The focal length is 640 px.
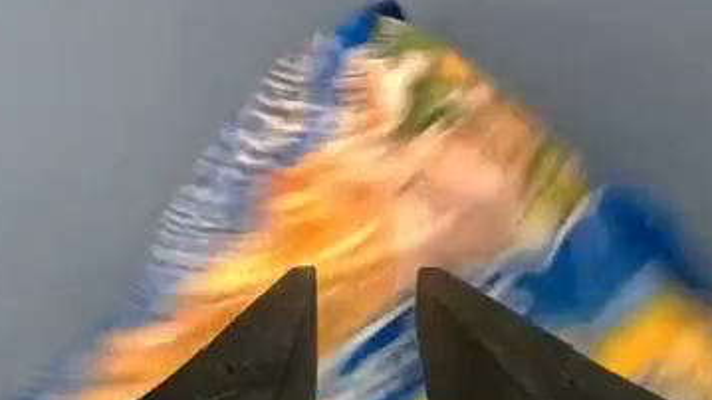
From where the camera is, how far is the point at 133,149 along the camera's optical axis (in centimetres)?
14.3

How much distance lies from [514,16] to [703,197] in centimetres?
5.6

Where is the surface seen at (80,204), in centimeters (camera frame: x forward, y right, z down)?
(14.7, -6.5, 0.1)

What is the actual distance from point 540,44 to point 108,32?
3.60 inches

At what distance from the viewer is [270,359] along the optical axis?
0.236 feet

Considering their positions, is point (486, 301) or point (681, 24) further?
point (681, 24)

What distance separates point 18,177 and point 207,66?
2.12 inches

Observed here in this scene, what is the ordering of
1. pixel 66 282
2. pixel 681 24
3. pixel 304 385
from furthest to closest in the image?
pixel 66 282, pixel 681 24, pixel 304 385

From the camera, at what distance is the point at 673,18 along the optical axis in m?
0.130

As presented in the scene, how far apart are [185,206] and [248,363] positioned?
0.262 ft

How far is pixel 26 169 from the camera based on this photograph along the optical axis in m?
0.145

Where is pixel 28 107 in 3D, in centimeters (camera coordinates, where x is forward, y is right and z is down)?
(14.1, -7.5, -2.1)

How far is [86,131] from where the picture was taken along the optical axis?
142 mm

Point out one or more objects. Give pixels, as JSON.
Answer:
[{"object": "yellow-and-blue Maruchan noodle packet", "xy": [465, 197]}]

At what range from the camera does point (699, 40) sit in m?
0.131

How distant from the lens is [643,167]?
0.139 meters

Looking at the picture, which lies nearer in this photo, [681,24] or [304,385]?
[304,385]

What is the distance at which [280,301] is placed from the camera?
9.0 cm
